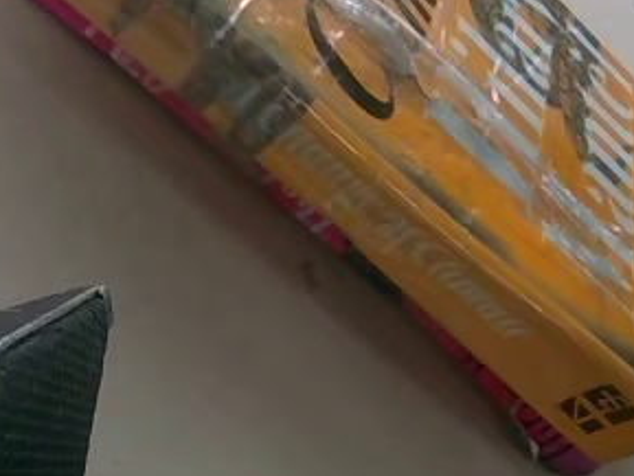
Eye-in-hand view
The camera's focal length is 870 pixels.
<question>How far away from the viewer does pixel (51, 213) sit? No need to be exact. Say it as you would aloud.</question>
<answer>seven inches</answer>
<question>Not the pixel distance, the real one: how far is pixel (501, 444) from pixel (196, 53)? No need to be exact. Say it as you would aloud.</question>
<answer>five inches</answer>
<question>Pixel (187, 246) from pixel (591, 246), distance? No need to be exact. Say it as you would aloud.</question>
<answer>five inches</answer>
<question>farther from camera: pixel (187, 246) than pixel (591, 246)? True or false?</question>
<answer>false</answer>
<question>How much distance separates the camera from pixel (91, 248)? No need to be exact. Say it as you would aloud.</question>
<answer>seven inches</answer>
